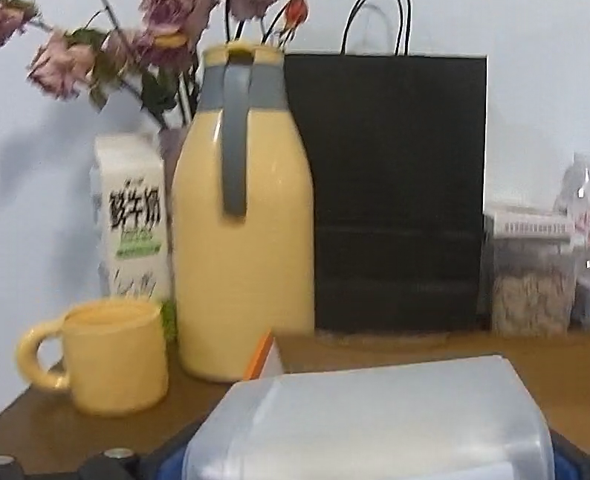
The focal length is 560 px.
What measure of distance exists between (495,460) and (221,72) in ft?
1.469

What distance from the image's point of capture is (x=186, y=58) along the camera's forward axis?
21.58 inches

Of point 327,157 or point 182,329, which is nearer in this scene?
point 182,329

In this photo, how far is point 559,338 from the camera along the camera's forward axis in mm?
418

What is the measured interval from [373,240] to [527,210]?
198 millimetres

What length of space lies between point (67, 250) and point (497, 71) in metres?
0.664

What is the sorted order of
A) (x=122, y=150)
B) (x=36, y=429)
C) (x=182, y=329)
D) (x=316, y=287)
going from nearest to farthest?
(x=36, y=429) < (x=182, y=329) < (x=122, y=150) < (x=316, y=287)

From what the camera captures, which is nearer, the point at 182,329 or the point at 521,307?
the point at 182,329

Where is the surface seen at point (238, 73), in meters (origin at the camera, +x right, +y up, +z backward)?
(-0.048, 0.137, -0.442)

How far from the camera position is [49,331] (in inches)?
18.03

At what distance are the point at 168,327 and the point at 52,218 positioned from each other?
31.1 centimetres

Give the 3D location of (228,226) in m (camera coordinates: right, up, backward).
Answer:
(-0.059, 0.012, -0.487)

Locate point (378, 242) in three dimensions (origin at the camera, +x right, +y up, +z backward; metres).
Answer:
(0.094, -0.003, -0.625)

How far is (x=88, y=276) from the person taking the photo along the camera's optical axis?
0.794 m

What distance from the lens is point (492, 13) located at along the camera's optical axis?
2.210 feet

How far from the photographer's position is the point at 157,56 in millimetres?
537

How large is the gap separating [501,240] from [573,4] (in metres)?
0.373

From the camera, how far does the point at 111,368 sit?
0.441 meters

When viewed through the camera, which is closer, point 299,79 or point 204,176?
point 204,176

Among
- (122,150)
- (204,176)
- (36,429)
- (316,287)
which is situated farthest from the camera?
(316,287)

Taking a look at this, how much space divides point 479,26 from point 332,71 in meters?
0.230

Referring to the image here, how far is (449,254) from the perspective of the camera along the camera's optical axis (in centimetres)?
61.3

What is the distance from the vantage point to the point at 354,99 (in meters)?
0.616
